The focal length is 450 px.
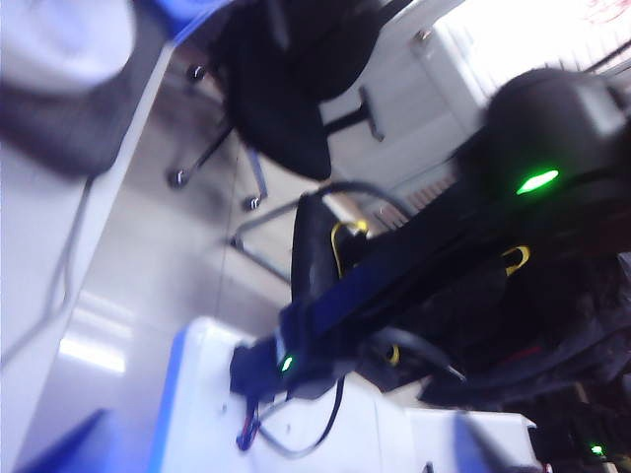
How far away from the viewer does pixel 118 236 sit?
131.1cm

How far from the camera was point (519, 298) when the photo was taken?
1.243 metres

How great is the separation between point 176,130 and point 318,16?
66.2 centimetres

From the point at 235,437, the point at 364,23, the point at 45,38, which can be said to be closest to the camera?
the point at 45,38

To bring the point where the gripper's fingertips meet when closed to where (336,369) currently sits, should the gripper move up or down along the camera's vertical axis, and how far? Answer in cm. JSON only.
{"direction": "down", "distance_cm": 6.0}

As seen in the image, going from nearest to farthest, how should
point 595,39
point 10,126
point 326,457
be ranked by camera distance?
point 10,126 < point 326,457 < point 595,39

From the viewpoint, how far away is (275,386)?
37.2cm

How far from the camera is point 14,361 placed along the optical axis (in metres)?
0.310

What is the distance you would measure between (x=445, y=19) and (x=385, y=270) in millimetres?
1923

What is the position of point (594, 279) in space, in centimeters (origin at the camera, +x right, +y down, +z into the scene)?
(72.1, 11.2, 120.0)

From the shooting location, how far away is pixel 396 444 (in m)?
0.675

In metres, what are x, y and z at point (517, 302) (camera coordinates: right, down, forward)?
(0.535, 0.179, 1.244)

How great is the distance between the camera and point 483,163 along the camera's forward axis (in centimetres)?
23.7

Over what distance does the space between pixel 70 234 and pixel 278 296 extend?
57.35 inches

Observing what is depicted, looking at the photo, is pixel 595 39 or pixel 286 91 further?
pixel 595 39

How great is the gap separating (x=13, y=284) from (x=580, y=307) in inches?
49.07

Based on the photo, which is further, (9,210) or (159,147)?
(159,147)

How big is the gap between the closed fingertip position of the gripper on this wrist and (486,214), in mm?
171

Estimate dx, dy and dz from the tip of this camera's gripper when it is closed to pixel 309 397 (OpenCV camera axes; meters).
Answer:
(-0.003, 0.095, 0.277)

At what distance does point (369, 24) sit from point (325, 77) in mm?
238

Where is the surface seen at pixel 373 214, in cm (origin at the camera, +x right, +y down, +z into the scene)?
(27.2, -12.8, 246.3)

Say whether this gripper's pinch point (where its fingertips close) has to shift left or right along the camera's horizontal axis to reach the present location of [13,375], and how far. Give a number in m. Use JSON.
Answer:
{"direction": "left", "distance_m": 0.203}

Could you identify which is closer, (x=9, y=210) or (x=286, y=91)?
(x=9, y=210)

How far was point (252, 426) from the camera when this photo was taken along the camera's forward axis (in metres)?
0.414

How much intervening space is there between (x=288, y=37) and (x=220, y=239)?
757 millimetres

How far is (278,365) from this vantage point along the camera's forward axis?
370mm

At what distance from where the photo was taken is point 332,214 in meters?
1.377
